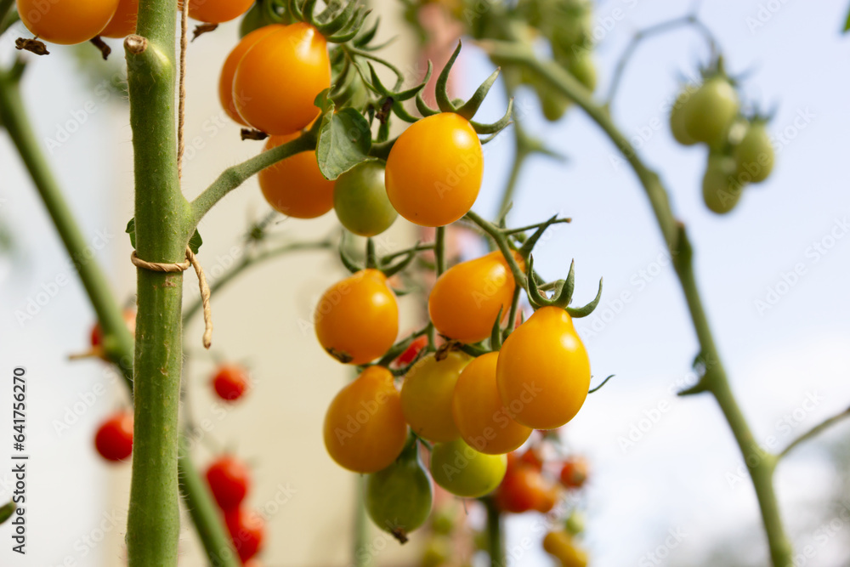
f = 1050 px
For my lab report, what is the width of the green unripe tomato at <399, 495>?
2.2 centimetres
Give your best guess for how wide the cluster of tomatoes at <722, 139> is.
4.3 centimetres
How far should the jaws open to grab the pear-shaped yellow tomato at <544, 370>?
3.3 centimetres
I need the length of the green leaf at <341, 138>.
2.3 centimetres
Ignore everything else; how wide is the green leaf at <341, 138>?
1.5 centimetres
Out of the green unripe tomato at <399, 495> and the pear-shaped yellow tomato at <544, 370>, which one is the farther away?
the green unripe tomato
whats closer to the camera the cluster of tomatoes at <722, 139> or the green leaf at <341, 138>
the green leaf
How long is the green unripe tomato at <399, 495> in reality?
3.1 centimetres
